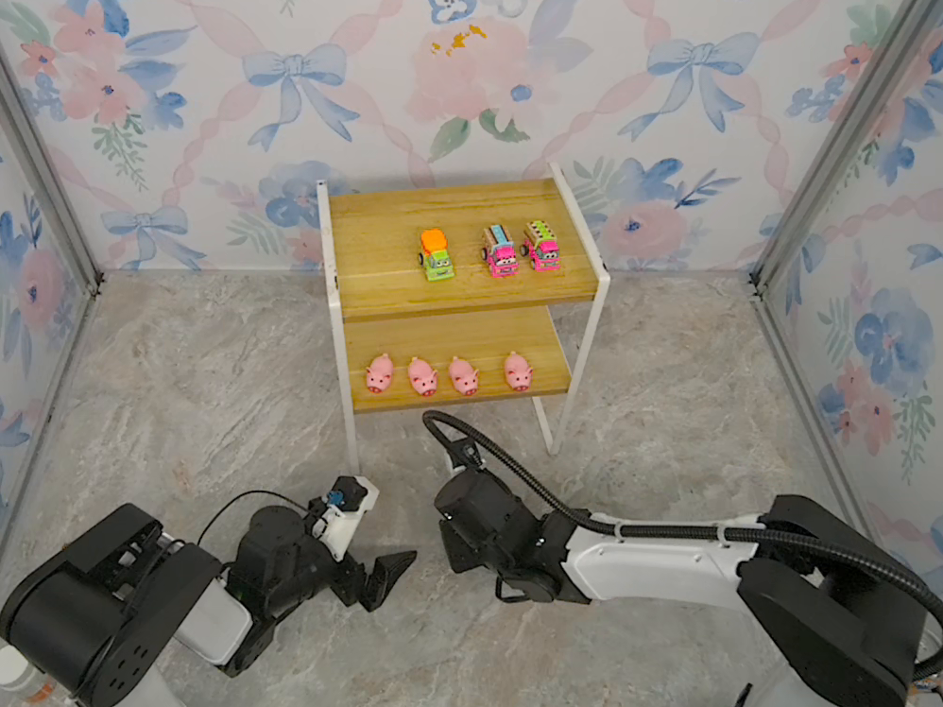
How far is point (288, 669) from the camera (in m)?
0.829
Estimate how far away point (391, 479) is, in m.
0.984
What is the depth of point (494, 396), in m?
0.872
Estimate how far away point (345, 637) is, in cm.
85.0
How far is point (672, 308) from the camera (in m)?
1.181
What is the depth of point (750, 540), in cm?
50.6
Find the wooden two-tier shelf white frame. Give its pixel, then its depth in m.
(468, 292), 0.753 m
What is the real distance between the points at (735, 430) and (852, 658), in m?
0.629
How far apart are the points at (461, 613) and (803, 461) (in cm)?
54.5
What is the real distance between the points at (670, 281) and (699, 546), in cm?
78.0
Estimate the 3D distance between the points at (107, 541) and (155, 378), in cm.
60.2
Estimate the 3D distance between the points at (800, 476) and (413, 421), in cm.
54.8
